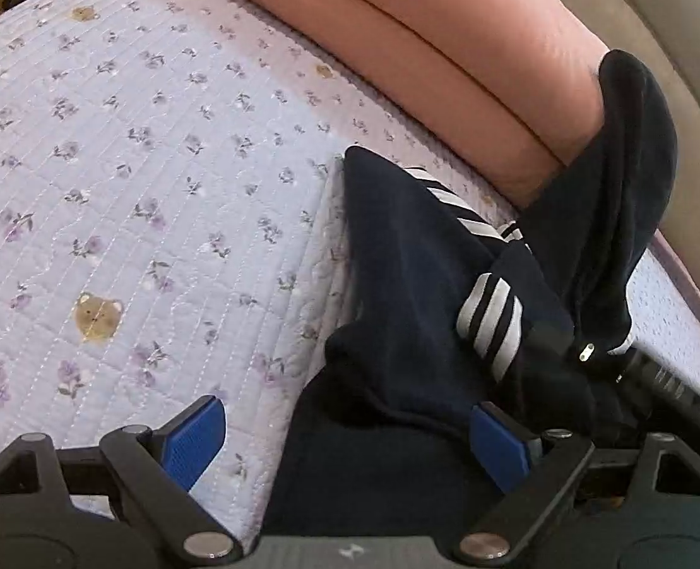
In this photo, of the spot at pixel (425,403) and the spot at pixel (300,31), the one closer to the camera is the spot at pixel (425,403).
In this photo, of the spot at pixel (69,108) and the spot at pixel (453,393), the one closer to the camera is the spot at pixel (69,108).
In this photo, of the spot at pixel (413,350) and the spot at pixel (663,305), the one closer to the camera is the spot at pixel (413,350).
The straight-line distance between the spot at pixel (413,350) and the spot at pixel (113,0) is 32.8 centimetres.
